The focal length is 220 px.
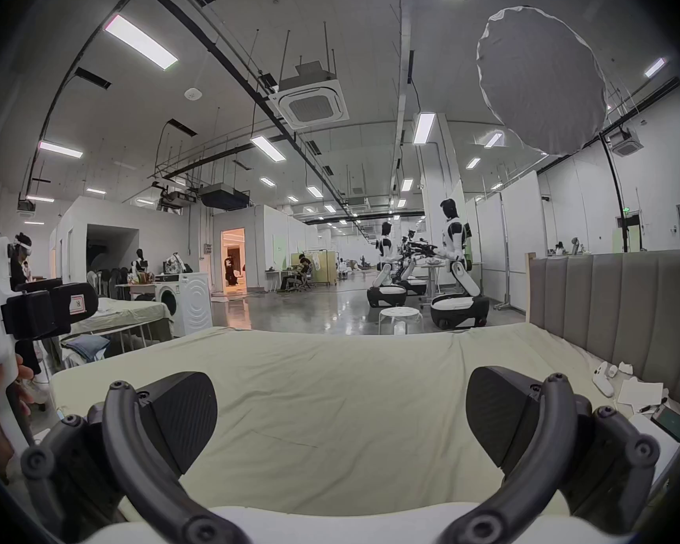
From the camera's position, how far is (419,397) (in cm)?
52.5

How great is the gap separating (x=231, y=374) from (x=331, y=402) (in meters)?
0.39

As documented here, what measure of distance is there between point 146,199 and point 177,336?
22.951 ft

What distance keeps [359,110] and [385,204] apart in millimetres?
4185

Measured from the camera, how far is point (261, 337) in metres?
1.16

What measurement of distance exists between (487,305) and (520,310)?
0.84m

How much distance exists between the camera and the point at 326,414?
489 millimetres

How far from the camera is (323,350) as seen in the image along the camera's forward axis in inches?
37.74

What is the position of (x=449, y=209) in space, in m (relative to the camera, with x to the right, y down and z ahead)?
(1.344, -0.758, 2.474)

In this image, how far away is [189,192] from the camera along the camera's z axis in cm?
646.3

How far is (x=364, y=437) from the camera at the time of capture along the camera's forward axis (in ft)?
1.30

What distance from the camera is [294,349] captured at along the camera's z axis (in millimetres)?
975

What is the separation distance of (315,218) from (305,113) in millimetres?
5800

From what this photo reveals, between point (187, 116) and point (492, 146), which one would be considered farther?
point (492, 146)

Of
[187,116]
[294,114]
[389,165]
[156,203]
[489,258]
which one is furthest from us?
[389,165]

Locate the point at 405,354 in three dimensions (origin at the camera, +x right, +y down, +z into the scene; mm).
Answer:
(265, 333, 843)

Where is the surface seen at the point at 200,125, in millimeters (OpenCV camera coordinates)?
(-4119, -4311, 4844)

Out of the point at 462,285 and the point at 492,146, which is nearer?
the point at 462,285

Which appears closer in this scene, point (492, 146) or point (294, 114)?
point (294, 114)

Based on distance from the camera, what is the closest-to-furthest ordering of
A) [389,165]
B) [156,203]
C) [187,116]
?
1. [187,116]
2. [156,203]
3. [389,165]

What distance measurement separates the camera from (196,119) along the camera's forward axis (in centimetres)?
452.8

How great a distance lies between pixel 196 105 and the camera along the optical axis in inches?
155.57

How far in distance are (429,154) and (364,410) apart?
6.92 m
